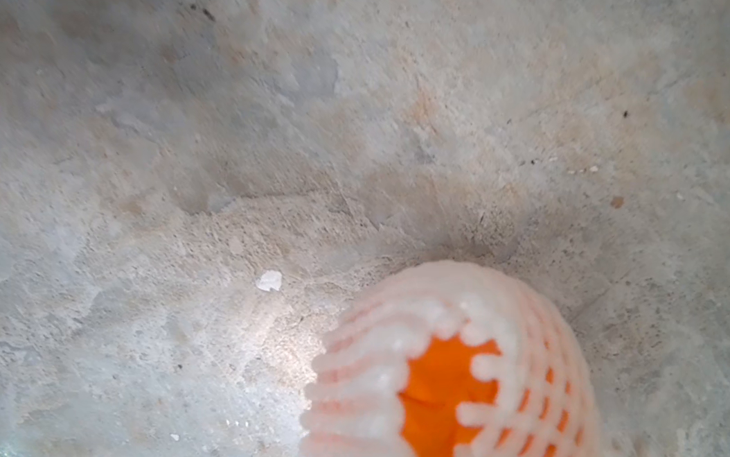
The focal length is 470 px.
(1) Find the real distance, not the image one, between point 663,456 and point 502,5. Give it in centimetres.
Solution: ~14.7cm
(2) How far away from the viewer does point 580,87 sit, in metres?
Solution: ~0.145m
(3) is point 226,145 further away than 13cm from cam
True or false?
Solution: true
